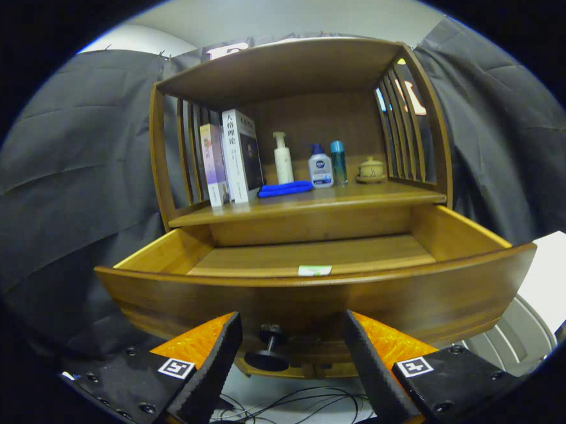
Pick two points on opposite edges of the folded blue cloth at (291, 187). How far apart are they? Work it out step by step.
Actual size ≈ 13.5 cm
Edge pixels: (258, 192), (313, 185)
Size in the image = sqrt((313 - 258)^2 + (192 - 185)^2) = 55 px
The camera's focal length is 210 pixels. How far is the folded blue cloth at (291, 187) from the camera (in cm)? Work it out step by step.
Depth = focal length * actual size / size in the image = 210 * 13.5 / 55 = 51.5 cm
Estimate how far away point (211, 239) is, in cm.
50.2
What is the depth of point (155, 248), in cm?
30.9
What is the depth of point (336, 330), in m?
0.145
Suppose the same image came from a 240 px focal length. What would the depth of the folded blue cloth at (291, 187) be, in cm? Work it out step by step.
Depth = focal length * actual size / size in the image = 240 * 13.5 / 55 = 58.9 cm
